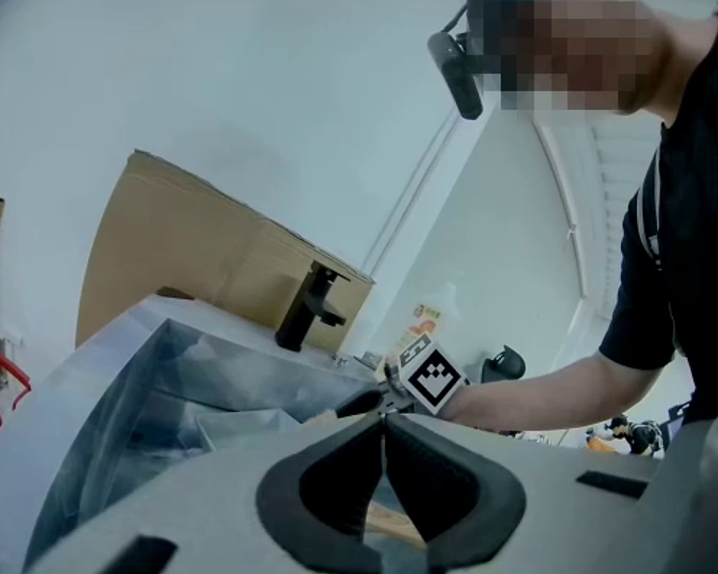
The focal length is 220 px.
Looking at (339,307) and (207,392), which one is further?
(339,307)

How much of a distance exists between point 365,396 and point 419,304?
9.24 inches

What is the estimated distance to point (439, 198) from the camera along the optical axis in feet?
1.988

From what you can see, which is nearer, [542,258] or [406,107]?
[406,107]

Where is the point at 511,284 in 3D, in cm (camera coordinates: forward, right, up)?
(133.0, 107.4, 3.7)

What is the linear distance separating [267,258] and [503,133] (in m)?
1.521

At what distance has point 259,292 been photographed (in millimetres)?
446

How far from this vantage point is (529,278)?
4.771 ft

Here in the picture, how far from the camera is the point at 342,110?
464mm

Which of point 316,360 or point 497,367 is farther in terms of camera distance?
point 497,367

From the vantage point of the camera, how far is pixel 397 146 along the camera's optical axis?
0.545 m

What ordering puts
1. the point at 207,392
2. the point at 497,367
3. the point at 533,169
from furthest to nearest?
the point at 533,169 > the point at 497,367 > the point at 207,392

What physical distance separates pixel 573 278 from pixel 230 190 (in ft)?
11.791

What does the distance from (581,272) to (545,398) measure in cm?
366.8

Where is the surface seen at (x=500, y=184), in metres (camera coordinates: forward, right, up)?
(1.091, 0.822, 0.633)

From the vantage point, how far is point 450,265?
1009mm

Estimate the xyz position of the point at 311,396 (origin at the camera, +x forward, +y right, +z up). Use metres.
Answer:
(0.389, -0.094, -0.211)

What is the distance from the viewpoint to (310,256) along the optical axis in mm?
478

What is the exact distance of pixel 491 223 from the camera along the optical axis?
110.6cm

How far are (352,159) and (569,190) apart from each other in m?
2.410

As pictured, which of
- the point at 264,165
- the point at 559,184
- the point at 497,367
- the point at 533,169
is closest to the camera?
the point at 264,165

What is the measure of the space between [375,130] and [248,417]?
691 millimetres

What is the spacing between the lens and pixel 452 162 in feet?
1.981
